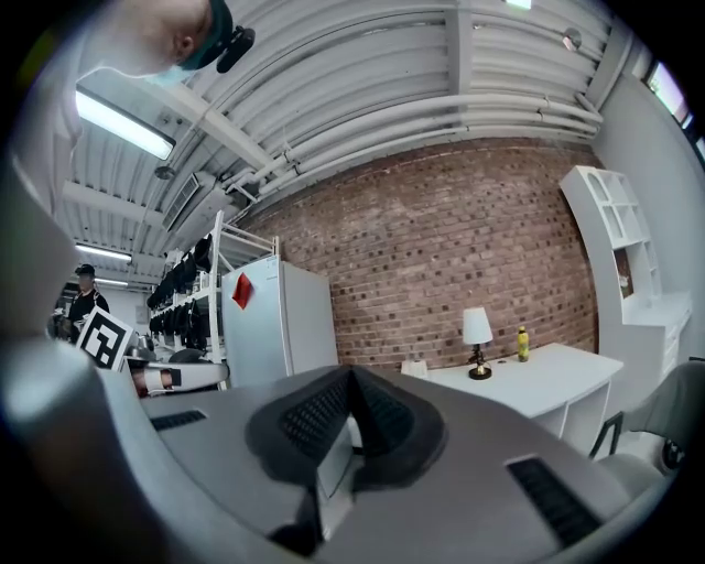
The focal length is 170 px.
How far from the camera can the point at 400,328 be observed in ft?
3.69

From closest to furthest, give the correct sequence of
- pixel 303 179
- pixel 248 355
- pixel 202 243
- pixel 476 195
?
1. pixel 248 355
2. pixel 202 243
3. pixel 476 195
4. pixel 303 179

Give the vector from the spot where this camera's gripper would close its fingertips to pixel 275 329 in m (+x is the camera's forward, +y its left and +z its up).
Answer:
(0.605, 0.357, -0.157)

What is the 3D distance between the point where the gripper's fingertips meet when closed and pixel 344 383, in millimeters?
14

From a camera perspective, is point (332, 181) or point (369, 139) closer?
point (369, 139)

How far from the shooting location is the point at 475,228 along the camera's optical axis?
104.3cm

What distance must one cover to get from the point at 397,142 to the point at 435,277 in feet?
3.86

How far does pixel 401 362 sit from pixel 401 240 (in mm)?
888

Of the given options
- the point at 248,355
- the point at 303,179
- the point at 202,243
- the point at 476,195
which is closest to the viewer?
the point at 248,355

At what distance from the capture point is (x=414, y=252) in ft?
3.81

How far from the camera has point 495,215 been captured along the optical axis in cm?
100.2

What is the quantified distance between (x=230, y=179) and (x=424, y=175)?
1.98 meters

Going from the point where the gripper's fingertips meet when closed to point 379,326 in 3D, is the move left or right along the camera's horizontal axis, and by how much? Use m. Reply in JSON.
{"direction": "right", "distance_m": 0.182}

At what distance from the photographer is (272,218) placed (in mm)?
1691

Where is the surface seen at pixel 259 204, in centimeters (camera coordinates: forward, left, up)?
(176.5, 116.8, 98.0)

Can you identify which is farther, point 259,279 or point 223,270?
point 223,270

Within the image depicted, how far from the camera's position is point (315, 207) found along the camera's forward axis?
1508mm

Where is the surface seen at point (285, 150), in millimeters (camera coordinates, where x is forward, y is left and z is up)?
(1165, 604, 1171)

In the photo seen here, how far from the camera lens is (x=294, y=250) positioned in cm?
151.0

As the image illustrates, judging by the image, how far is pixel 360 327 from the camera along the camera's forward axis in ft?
3.98

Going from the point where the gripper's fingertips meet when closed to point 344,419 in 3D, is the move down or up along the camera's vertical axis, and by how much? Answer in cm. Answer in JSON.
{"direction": "down", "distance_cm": 3.8}

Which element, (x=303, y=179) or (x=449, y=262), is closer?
(x=449, y=262)

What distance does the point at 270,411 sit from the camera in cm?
5.1

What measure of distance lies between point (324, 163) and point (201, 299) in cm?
148.4

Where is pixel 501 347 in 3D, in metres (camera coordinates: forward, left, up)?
(0.887, -1.006, -0.433)

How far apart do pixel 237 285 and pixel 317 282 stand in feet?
1.62

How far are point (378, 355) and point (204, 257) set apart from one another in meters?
1.36
